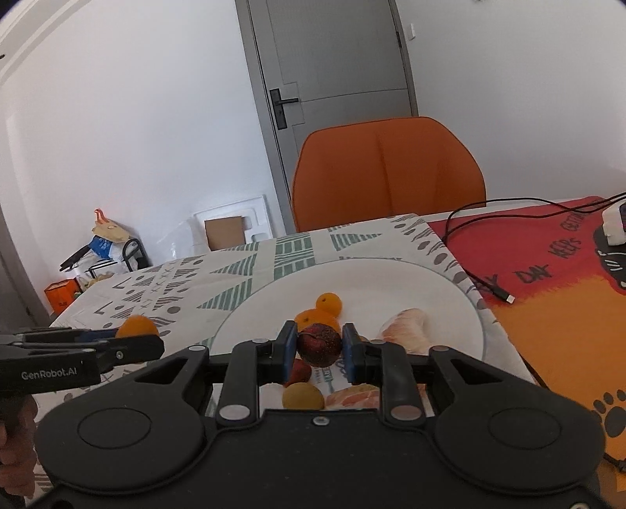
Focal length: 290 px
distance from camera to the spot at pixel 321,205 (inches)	25.7
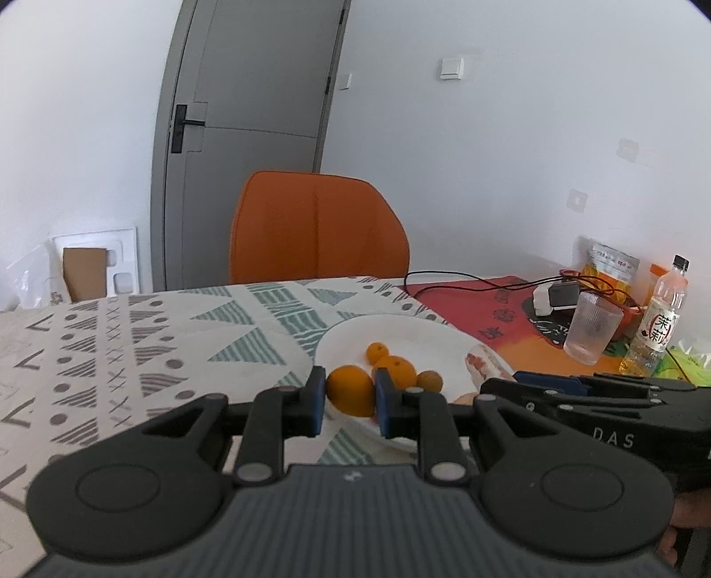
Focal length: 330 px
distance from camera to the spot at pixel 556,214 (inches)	28.7
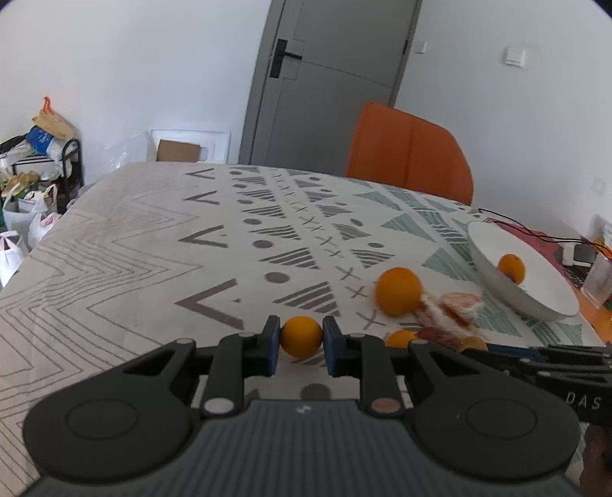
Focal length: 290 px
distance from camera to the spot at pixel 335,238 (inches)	11.3
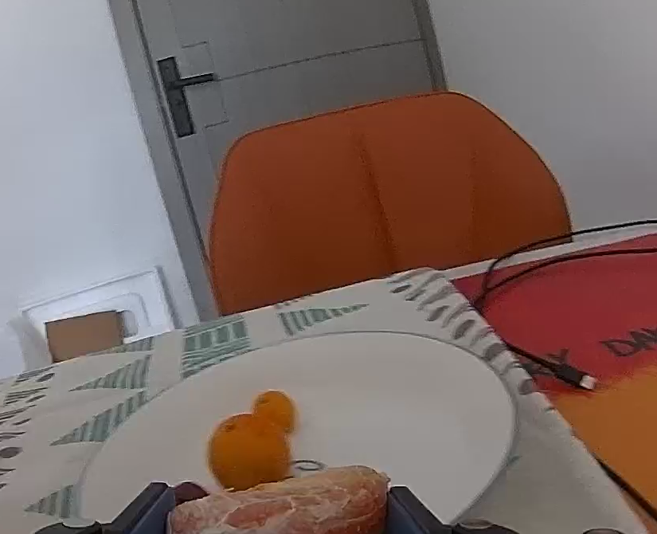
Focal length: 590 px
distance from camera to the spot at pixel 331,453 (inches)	11.5
